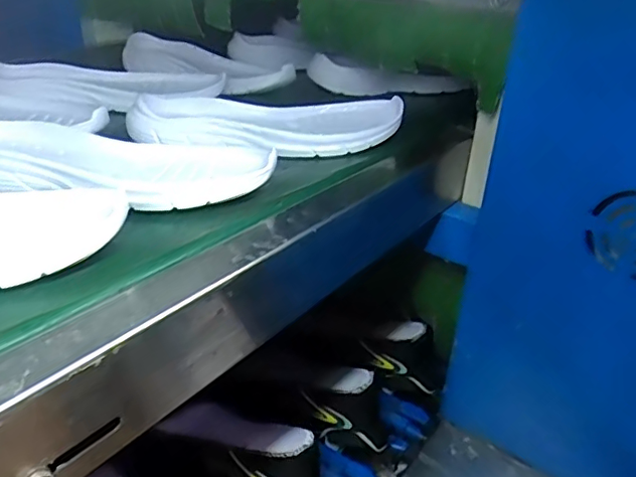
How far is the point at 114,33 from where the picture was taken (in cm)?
100.2

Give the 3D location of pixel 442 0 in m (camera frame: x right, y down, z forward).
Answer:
(0.137, -0.262, 0.629)

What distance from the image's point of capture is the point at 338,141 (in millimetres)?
593

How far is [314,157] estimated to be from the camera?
58.3 cm

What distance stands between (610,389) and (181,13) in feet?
2.63

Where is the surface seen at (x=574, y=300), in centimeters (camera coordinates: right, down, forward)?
(27.7, 6.7, 61.9)

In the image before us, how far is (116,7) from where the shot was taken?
38.16 inches

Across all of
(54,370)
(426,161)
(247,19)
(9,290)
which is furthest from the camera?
(247,19)

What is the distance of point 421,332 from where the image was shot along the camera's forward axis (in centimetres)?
83.3

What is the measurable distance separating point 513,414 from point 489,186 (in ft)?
1.05

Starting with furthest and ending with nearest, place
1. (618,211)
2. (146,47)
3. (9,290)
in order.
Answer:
(146,47)
(618,211)
(9,290)

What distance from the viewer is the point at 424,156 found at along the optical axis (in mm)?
669

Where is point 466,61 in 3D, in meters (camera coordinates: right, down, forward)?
(0.169, -0.201, 0.652)

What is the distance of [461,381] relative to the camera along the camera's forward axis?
2.506 feet

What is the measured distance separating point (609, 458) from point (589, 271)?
308mm

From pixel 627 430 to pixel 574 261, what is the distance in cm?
27.9

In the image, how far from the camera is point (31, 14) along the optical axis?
3.455 feet

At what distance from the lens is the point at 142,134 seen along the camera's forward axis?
0.56 meters

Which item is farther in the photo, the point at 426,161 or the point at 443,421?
the point at 443,421

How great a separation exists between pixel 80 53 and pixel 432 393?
87.0cm

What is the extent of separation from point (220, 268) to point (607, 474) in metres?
0.63

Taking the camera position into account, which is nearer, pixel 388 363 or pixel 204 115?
pixel 204 115

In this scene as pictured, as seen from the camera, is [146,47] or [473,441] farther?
[146,47]
